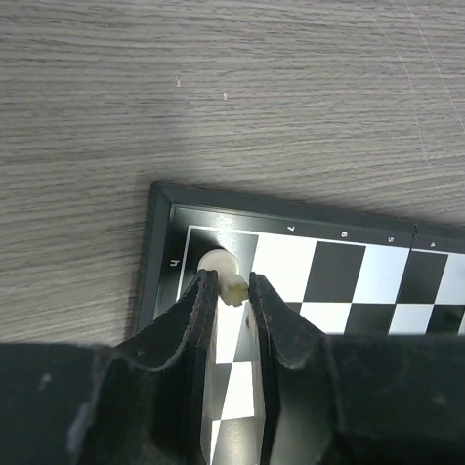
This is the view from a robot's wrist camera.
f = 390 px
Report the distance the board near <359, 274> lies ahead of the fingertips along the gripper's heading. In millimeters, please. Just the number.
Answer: 29
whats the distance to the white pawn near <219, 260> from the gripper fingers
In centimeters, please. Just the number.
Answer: 1.3
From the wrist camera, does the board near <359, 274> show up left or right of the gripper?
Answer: right
